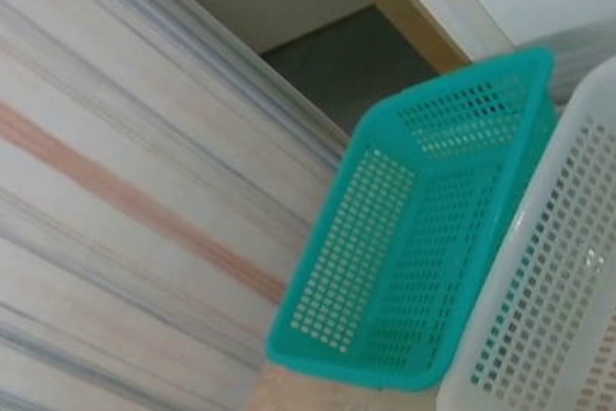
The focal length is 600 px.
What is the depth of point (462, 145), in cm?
70.3
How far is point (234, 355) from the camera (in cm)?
89.9
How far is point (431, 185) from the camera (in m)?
0.744
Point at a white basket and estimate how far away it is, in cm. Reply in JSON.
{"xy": [603, 383], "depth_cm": 46.9}
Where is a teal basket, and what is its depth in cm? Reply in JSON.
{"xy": [441, 156], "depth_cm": 73.4}
